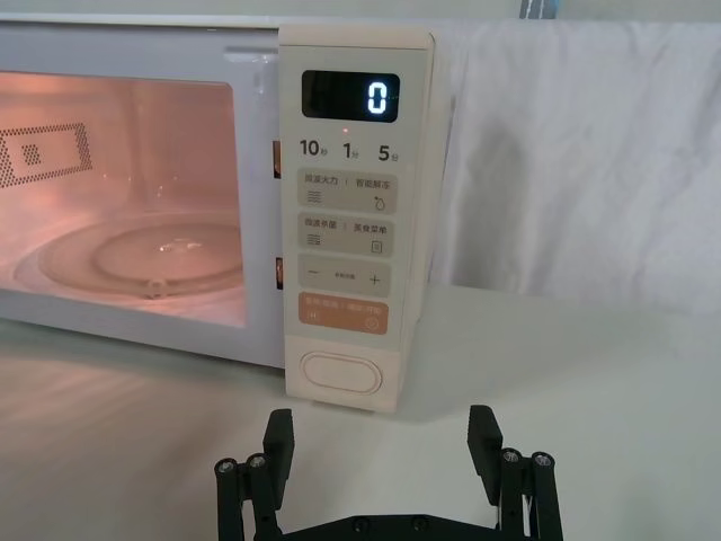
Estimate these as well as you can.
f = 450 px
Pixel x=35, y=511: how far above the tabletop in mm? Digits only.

0

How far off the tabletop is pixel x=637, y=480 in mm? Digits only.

0

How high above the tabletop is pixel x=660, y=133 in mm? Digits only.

187

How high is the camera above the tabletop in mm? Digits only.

231

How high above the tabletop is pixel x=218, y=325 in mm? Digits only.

46

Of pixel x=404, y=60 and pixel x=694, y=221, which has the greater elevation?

pixel x=404, y=60

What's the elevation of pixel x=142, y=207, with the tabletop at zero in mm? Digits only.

54

